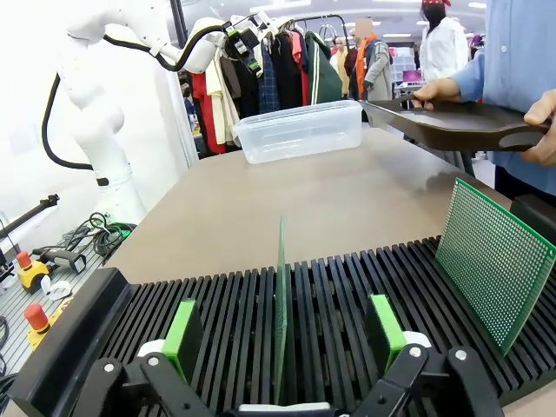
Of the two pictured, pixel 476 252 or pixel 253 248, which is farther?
pixel 253 248

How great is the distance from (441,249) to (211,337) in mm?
203

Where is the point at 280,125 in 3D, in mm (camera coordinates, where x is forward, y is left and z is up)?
(712, -4, 208)

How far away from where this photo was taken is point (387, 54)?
112.66 inches

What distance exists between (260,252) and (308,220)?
0.311 ft

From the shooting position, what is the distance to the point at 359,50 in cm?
306.5

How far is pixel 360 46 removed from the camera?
3.06 meters

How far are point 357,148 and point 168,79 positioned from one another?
5.674 feet

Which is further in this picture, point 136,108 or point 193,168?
point 136,108

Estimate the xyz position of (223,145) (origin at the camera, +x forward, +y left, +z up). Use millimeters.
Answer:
(2103, 376, 477)

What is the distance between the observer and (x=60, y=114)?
1.70 meters

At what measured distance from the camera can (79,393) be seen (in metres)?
0.17

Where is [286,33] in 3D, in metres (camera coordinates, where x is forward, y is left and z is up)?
(1.787, -0.051, 1.167)

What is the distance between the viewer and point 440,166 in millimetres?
530

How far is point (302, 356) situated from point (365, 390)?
0.163ft

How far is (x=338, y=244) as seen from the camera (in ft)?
1.15

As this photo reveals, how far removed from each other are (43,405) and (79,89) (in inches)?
33.93

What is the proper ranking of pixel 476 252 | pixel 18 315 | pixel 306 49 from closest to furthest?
pixel 476 252, pixel 18 315, pixel 306 49

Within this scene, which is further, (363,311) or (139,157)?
(139,157)

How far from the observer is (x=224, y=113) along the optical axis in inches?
77.57

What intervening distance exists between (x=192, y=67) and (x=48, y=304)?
2.455 feet

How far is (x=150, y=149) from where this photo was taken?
1888mm

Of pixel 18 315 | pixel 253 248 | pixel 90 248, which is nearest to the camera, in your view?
pixel 253 248
